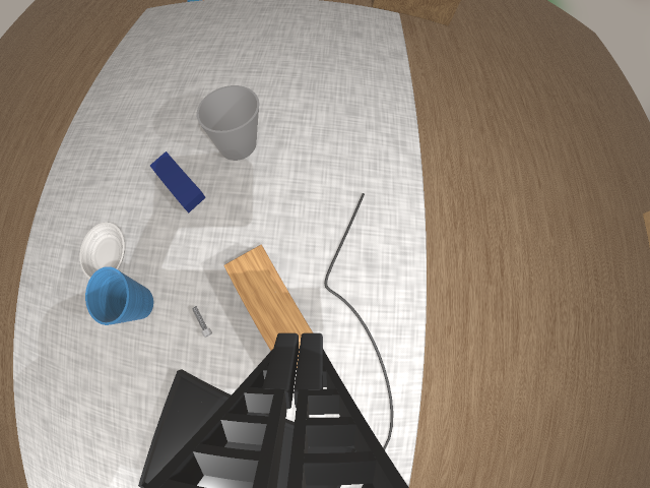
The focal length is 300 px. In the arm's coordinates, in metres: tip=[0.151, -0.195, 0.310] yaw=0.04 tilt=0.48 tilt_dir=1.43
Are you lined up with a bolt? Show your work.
Bolt: pixel (201, 322)
Going straight down, the gripper lands at: (297, 329)
Error right in the picture ~ -0.124 m
Error up in the picture ~ 0.005 m
Picture right, in the arm's axes = (cos(yaw), sin(yaw)) = (cos(0.04), sin(0.04)) = (0.999, 0.040)
Picture up, in the arm's axes = (-sin(yaw), cos(yaw)) = (-0.040, 0.999)
Move = error right * picture right + error up * picture up = -0.124 * (0.999, 0.040) + 0.005 * (-0.040, 0.999) = (-0.124, 0.000) m
Target = tip + move = (0.151, -0.195) + (-0.124, 0.000) = (0.027, -0.195) m
Distance to move = sqrt((-0.124)**2 + 0.000**2) = 0.124 m
Lined up (within 0.02 m)? 0.124 >= 0.02, so no
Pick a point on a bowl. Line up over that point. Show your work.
Bowl: pixel (102, 248)
Going straight down, the gripper lands at: (297, 329)
Error right in the picture ~ -0.301 m
Error up in the picture ~ 0.101 m
Picture right, in the arm's axes = (cos(yaw), sin(yaw)) = (cos(0.04), sin(0.04)) = (0.999, 0.040)
Picture up, in the arm's axes = (-sin(yaw), cos(yaw)) = (-0.040, 0.999)
Move = error right * picture right + error up * picture up = -0.301 * (0.999, 0.040) + 0.101 * (-0.040, 0.999) = (-0.305, 0.089) m
Target = tip + move = (0.151, -0.195) + (-0.305, 0.089) = (-0.154, -0.106) m
Distance to move = sqrt((-0.305)**2 + 0.089**2) = 0.318 m
Lined up before moving (within 0.02 m)? 0.318 >= 0.02, so no
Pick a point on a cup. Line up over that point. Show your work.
Cup: pixel (113, 298)
Going straight down, the gripper lands at: (297, 329)
Error right in the picture ~ -0.247 m
Error up in the picture ~ 0.027 m
Picture right, in the arm's axes = (cos(yaw), sin(yaw)) = (cos(0.04), sin(0.04)) = (0.999, 0.040)
Picture up, in the arm's axes = (-sin(yaw), cos(yaw)) = (-0.040, 0.999)
Move = error right * picture right + error up * picture up = -0.247 * (0.999, 0.040) + 0.027 * (-0.040, 0.999) = (-0.248, 0.017) m
Target = tip + move = (0.151, -0.195) + (-0.248, 0.017) = (-0.097, -0.178) m
Distance to move = sqrt((-0.248)**2 + 0.017**2) = 0.249 m
Lined up before moving (within 0.02 m)? 0.249 >= 0.02, so no
